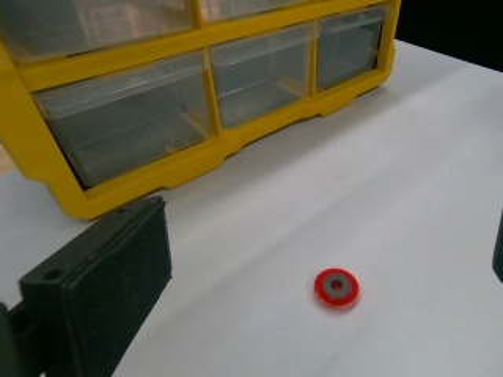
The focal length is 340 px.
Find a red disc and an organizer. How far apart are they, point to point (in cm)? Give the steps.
Red disc: at (335, 283), depth: about 22.5 cm
Organizer: at (134, 87), depth: about 23.2 cm
Offset in the image plane: about 19.0 cm
Depth offset = 23.2 - 22.5 = 0.7 cm
Distance = sqrt(offset in the image plane^2 + depth offset^2) = sqrt(19.0^2 + 0.7^2) = 19.0 cm
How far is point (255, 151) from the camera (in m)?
0.343
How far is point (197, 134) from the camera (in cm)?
30.4
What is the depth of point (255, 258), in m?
0.245
